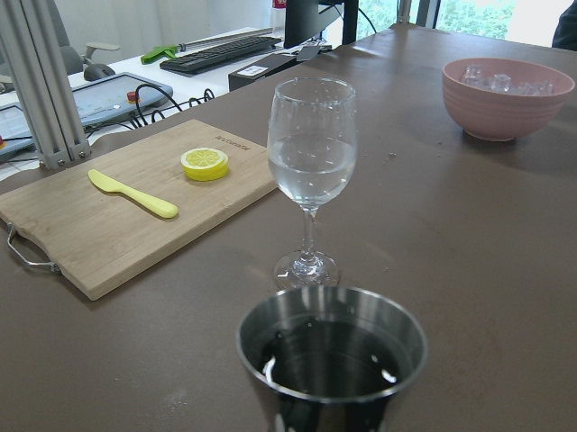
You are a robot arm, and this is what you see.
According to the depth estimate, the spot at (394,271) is 17.5 inches from the camera.
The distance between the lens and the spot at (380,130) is 28.6 inches.
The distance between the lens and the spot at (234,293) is 16.4 inches.
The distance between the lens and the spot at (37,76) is 21.3 inches.
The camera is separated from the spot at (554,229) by 19.9 inches.
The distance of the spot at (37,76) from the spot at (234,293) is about 15.6 inches.
